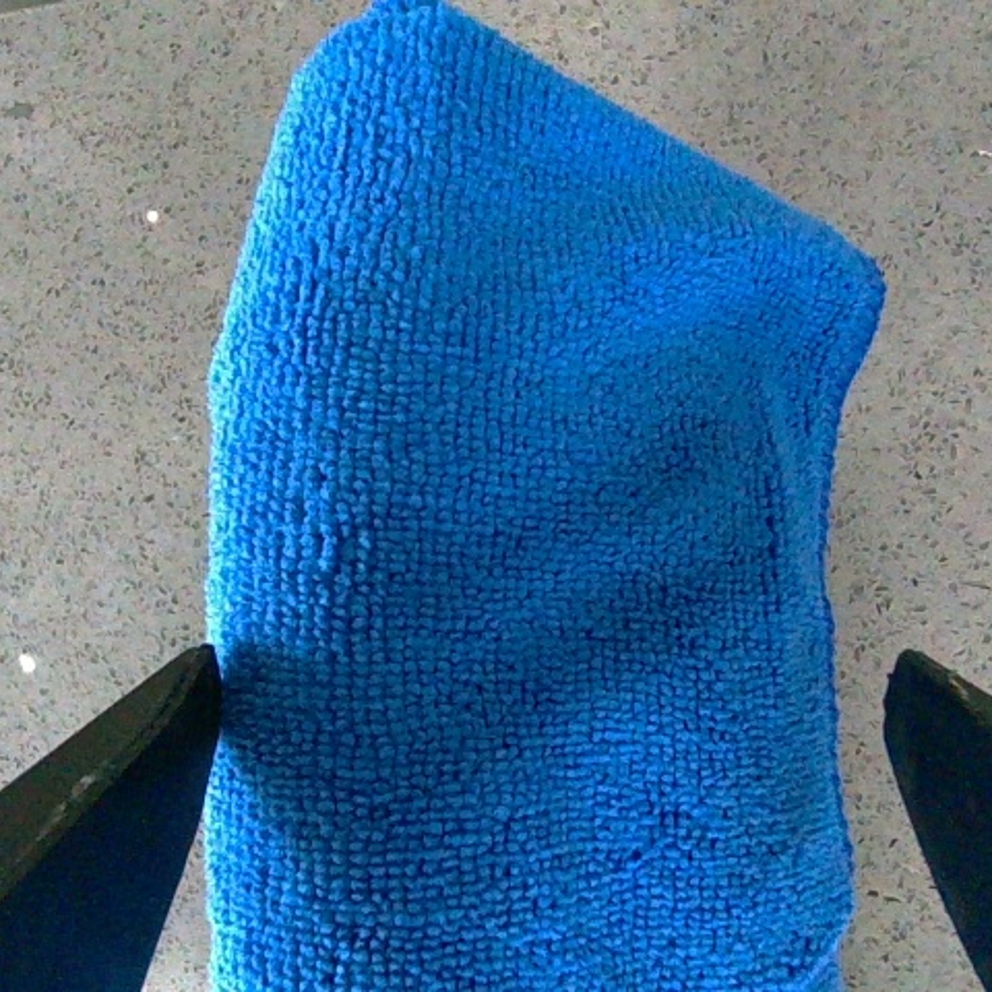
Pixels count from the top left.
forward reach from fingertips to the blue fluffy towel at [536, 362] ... 1.2 in
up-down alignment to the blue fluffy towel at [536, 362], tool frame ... 1.2 in up
